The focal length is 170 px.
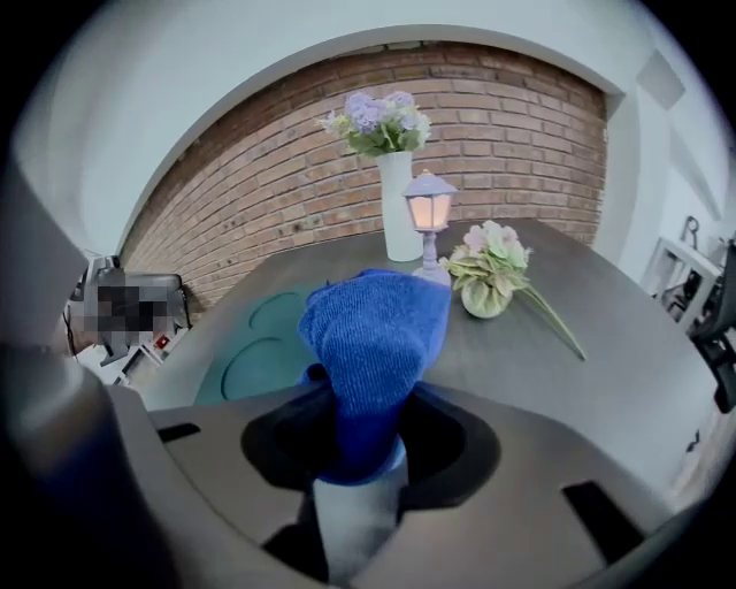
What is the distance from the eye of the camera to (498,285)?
0.172 meters

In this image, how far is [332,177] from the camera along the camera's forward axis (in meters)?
0.559

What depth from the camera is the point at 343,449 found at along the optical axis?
7.6 centimetres

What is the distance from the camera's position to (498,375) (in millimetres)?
154

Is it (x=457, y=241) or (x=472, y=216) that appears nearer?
(x=457, y=241)

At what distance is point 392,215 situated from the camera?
361 millimetres

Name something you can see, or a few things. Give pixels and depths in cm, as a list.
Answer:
- cloth [375,334]: 8.4 cm

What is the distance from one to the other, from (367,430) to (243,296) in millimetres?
544

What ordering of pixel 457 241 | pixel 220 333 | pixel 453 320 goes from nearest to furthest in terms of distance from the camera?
pixel 453 320, pixel 220 333, pixel 457 241

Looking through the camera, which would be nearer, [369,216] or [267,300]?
[267,300]

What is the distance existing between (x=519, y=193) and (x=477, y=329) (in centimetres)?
67.3

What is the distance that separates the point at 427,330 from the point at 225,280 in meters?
1.240

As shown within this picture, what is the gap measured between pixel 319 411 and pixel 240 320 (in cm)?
39.3

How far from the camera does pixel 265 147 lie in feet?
1.622

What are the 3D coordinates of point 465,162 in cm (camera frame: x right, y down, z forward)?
(33.2, -46.4, 47.6)

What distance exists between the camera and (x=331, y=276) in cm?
42.3

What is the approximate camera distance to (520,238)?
0.398 meters

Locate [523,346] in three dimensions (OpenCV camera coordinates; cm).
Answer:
(19.0, 6.4, 16.9)
